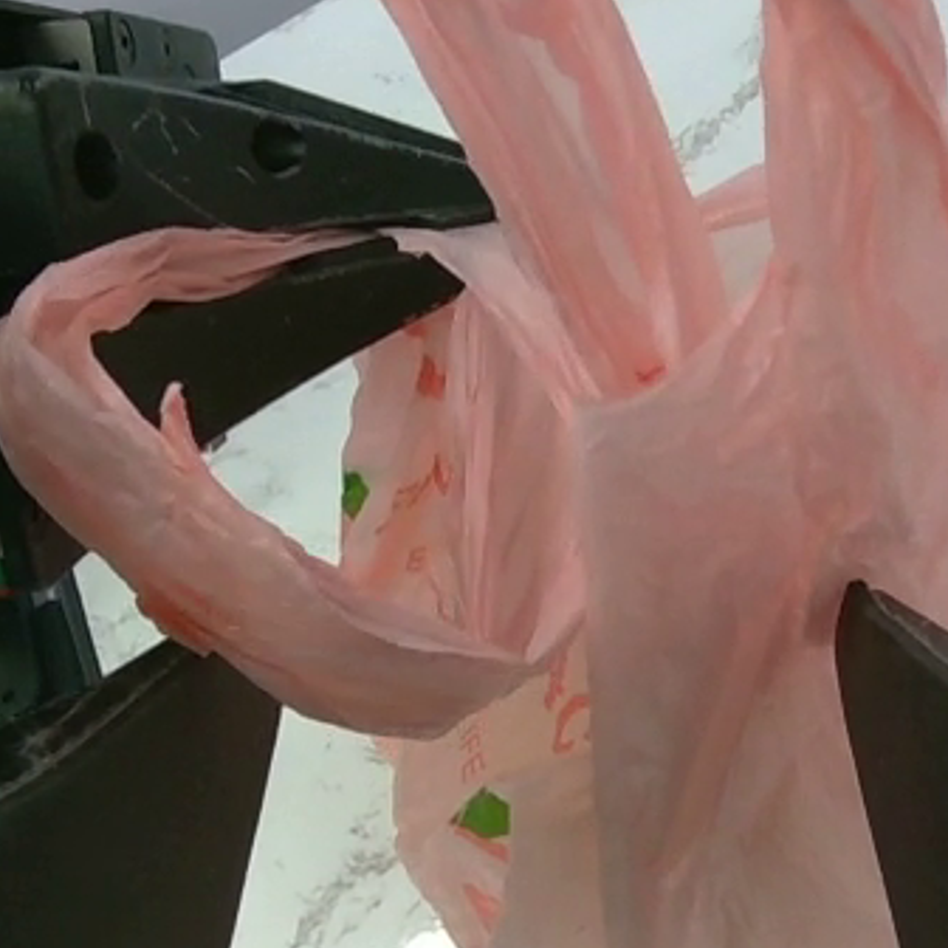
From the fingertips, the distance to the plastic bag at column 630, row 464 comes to 0.033 m.
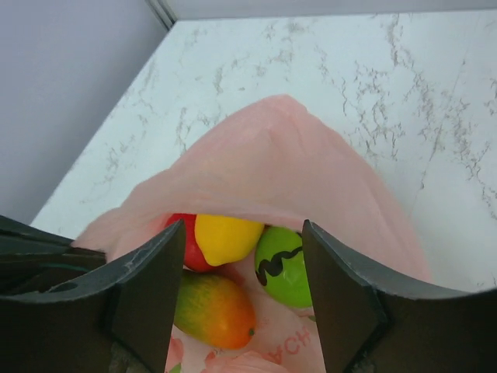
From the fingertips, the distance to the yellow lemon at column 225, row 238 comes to 0.118 m.
